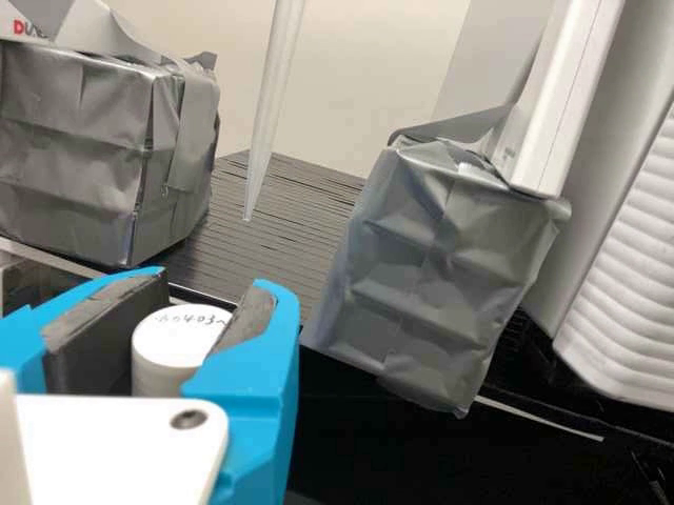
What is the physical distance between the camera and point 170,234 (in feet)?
1.000

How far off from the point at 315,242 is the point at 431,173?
8.66 inches

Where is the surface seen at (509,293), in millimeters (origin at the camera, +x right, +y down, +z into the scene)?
(78, 18, 209)

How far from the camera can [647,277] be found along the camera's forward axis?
0.603 ft

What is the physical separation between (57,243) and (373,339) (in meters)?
0.191

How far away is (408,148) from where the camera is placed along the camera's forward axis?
201 mm

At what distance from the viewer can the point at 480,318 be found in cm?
21.5

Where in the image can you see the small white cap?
(169, 345)

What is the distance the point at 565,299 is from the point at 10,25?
0.305 m

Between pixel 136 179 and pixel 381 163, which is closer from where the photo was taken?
pixel 381 163

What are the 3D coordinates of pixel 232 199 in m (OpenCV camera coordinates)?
(-0.105, -0.055, 0.464)

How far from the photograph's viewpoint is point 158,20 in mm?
734

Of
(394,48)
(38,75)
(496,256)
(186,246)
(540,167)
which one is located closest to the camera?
(540,167)

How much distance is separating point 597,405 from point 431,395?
0.361ft

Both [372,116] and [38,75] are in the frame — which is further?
[372,116]

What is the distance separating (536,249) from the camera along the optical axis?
0.659 ft

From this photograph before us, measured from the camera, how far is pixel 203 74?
328 mm

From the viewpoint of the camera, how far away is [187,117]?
0.279 metres
